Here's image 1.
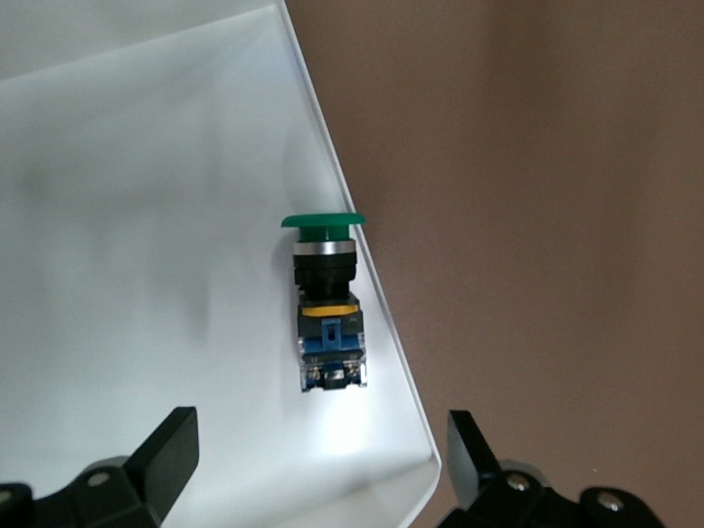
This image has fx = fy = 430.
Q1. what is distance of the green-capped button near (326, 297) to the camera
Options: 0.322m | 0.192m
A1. 0.192m

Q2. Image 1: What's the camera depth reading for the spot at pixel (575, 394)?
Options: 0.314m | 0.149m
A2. 0.314m

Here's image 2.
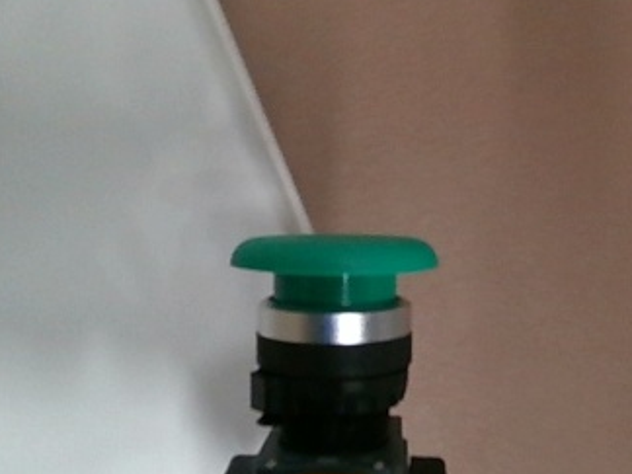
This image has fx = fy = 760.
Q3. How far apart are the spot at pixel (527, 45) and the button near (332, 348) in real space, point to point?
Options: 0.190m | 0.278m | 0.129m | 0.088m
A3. 0.190m

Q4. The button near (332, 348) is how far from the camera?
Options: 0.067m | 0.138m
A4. 0.138m

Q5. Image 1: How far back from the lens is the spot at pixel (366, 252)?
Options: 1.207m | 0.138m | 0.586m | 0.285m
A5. 0.285m

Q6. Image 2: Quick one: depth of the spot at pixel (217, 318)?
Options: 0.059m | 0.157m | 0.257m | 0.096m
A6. 0.257m

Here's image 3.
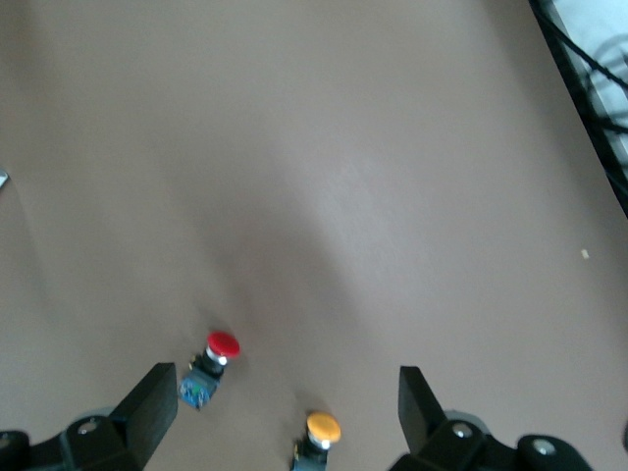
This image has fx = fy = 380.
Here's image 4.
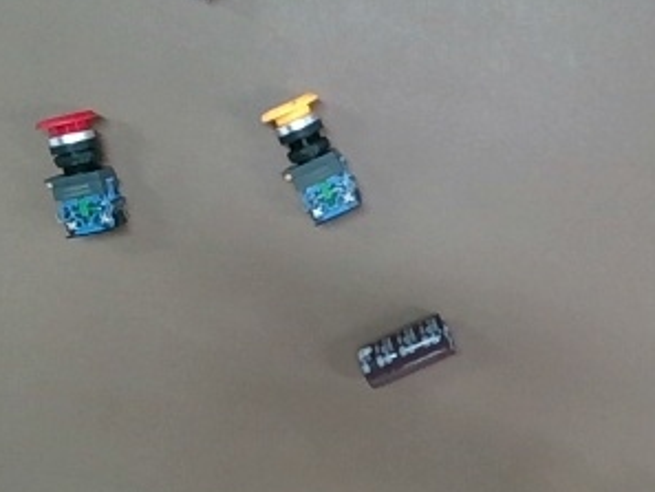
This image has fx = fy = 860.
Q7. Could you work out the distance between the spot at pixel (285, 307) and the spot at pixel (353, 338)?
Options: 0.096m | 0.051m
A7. 0.051m

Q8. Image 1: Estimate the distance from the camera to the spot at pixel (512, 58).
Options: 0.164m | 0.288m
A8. 0.288m

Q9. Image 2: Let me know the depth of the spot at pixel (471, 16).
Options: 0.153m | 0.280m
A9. 0.280m

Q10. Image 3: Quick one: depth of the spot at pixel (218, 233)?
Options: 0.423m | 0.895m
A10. 0.423m

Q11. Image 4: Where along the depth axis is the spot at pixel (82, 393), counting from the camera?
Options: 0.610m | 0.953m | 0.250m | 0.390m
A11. 0.610m

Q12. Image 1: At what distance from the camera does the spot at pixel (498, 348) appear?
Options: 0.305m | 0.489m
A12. 0.305m

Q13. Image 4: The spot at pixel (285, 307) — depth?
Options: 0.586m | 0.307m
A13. 0.586m

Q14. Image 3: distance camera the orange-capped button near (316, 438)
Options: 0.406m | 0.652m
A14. 0.406m

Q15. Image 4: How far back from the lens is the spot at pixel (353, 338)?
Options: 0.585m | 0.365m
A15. 0.585m

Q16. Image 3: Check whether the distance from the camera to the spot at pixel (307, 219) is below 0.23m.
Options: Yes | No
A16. No

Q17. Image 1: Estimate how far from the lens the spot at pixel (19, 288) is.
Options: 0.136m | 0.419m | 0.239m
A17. 0.239m

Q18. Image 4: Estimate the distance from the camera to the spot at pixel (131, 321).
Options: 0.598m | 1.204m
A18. 0.598m

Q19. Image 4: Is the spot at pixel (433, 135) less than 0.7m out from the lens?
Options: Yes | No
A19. Yes

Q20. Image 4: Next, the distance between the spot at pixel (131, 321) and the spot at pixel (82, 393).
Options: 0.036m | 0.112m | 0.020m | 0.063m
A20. 0.063m

